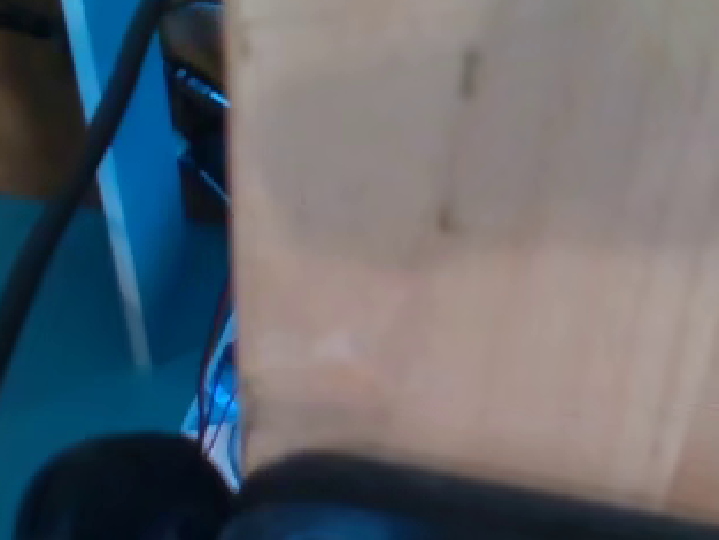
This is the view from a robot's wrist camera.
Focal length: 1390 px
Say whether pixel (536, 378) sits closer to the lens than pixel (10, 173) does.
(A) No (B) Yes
B
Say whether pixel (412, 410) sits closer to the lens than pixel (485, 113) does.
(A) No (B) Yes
A
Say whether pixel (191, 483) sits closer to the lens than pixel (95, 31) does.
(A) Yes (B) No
A
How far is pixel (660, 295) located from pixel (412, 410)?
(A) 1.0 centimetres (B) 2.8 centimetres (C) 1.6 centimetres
B
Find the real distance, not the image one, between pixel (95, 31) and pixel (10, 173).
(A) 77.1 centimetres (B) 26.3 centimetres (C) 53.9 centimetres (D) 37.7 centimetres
D
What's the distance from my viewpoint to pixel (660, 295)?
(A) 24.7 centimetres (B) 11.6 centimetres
B
